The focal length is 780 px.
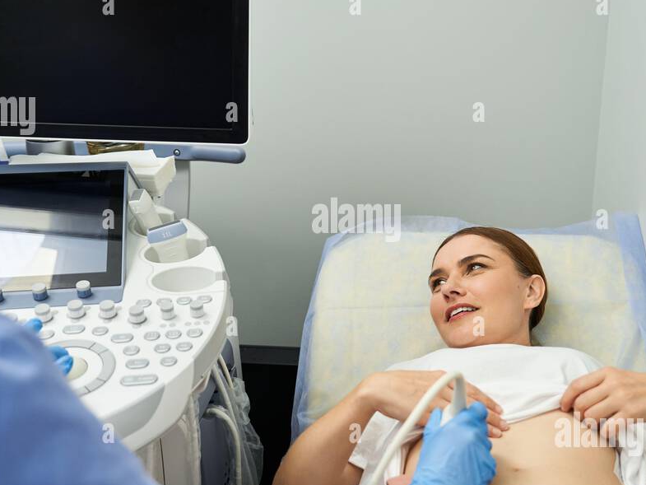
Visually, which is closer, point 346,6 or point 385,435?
point 385,435

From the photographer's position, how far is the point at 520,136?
1.97 meters

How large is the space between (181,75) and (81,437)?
88 centimetres

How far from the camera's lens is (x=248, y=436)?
1484mm

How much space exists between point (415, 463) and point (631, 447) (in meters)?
0.35

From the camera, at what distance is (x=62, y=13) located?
1.33 meters

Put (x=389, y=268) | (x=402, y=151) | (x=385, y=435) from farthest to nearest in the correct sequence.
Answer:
(x=402, y=151) > (x=389, y=268) > (x=385, y=435)

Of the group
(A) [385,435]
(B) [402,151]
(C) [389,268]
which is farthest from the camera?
(B) [402,151]

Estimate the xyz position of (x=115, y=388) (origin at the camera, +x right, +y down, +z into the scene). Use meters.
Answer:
(-0.27, 0.19, 1.01)

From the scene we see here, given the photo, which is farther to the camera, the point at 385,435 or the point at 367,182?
the point at 367,182

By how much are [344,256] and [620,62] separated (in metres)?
0.78

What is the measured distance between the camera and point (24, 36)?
4.39 feet

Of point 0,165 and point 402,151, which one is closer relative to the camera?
point 0,165

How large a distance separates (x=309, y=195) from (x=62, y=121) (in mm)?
813

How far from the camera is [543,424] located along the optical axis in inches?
48.2

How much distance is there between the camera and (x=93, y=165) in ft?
4.64

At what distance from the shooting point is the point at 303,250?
2.13 m

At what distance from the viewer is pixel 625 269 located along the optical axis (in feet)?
5.34

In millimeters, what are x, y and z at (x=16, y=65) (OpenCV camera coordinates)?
(-520, -300, 1354)

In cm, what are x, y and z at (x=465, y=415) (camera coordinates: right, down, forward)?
(20, 24, 108)

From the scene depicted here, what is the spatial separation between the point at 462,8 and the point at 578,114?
395 mm

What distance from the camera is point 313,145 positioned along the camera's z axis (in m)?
2.03

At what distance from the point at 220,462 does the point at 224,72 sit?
0.72 meters
